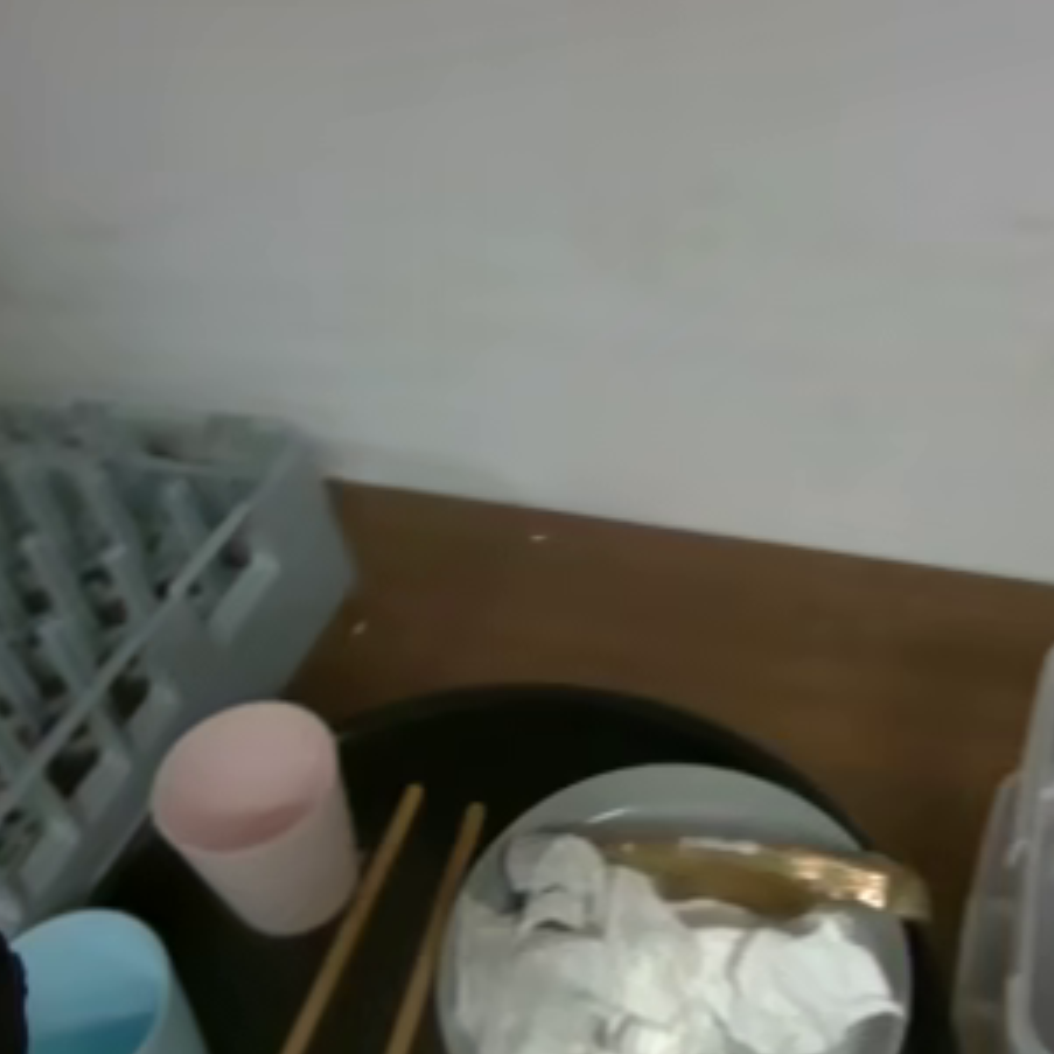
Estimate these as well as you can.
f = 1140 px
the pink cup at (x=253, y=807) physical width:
0.072 meters
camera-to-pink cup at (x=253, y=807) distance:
0.488 meters
